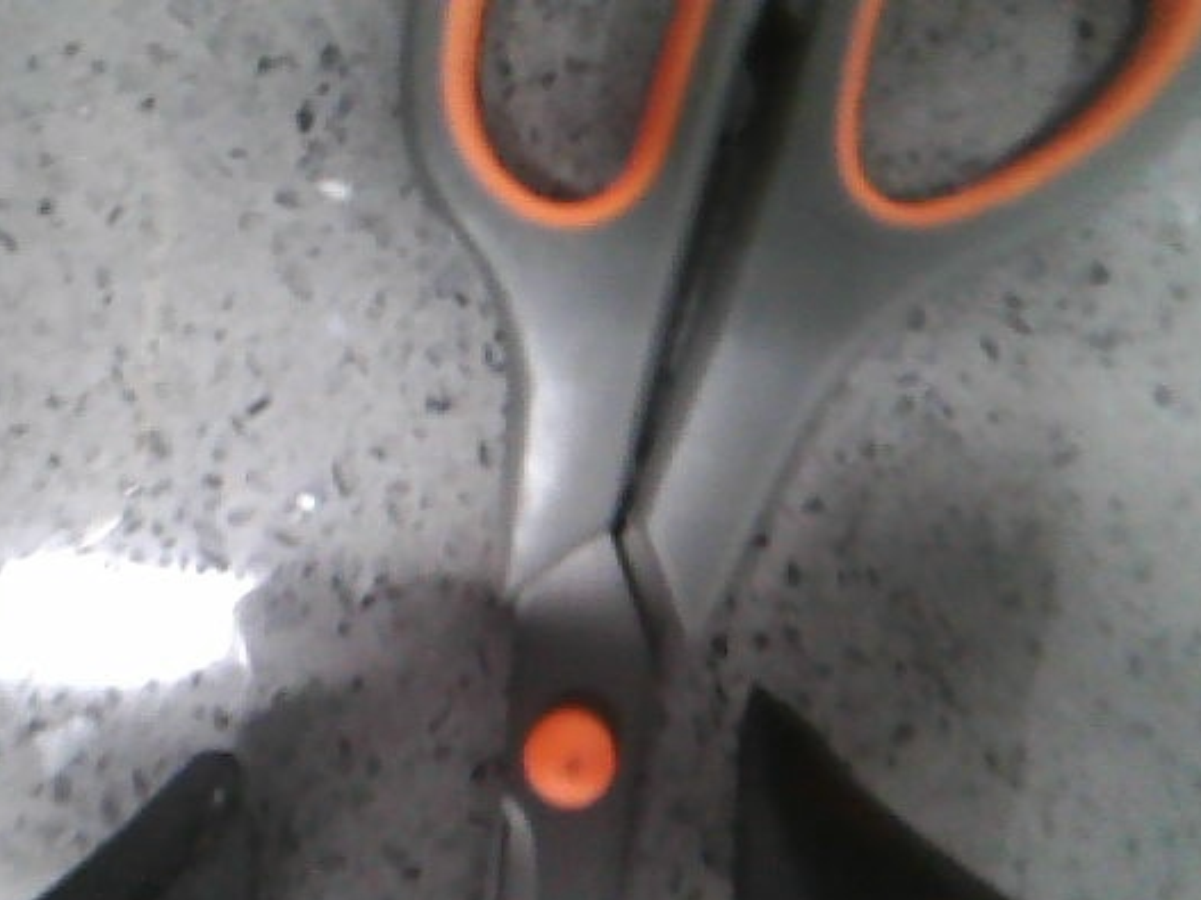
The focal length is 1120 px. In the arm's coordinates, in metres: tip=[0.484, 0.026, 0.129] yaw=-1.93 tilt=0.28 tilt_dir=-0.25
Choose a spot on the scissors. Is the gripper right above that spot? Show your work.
Scissors: pixel (693, 301)
Going straight down, the gripper lands at: (511, 797)
Error right in the image ≈ 0.020 m
Error up in the image ≈ 0.054 m
Image right, in the arm's axes = (cos(yaw), sin(yaw)) = (cos(-1.93), sin(-1.93)) = (-0.352, -0.936)
Image up, in the arm's axes = (-sin(yaw), cos(yaw)) = (0.936, -0.352)
Move = error right · image right + error up · image up = 0.020 · (-0.352, -0.936) + 0.054 · (0.936, -0.352) = (0.044, -0.038) m
New position = tip + move = (0.484, 0.026) + (0.044, -0.038) = (0.528, -0.012) m
Distance to move = √(0.044² + (-0.038)²) = 0.058 m
Lined up (within 0.02 m)? 0.058 ≥ 0.02, so no
